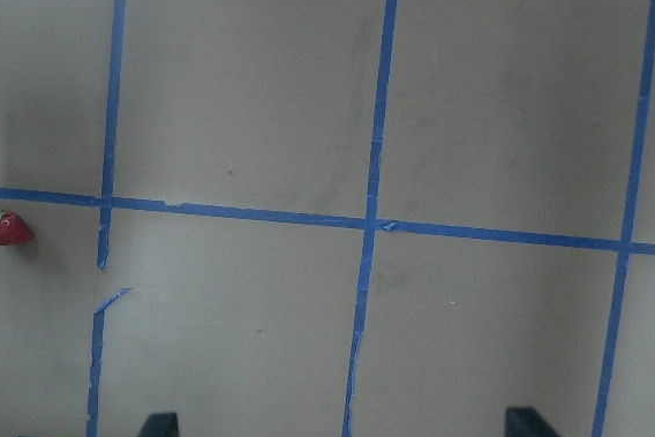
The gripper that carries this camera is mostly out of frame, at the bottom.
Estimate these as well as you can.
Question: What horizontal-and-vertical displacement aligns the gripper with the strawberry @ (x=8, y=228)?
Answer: 10.6 inches left; 1.1 inches up.

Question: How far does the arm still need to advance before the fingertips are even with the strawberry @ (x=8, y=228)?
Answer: About 12.1 inches.

